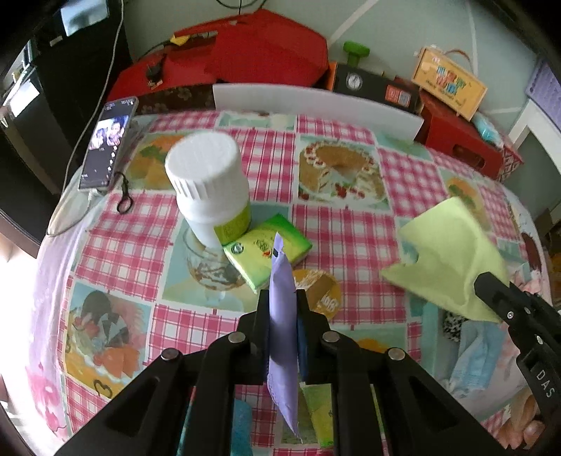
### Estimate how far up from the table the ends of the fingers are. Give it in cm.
Around 5.6 centimeters.

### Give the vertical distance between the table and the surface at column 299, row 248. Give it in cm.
Around 2.1 centimeters.

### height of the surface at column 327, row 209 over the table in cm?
Around 0.0 centimeters.

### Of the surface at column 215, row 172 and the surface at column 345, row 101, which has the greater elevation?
The surface at column 215, row 172.

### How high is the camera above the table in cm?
Around 18.9 centimeters.

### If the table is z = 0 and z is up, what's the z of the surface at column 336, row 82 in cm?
Around 5.1 centimeters.

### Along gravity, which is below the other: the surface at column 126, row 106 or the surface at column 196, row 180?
The surface at column 126, row 106.

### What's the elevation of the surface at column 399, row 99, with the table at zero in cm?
Around 4.7 centimeters.

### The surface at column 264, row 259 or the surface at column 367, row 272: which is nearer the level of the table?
The surface at column 367, row 272.

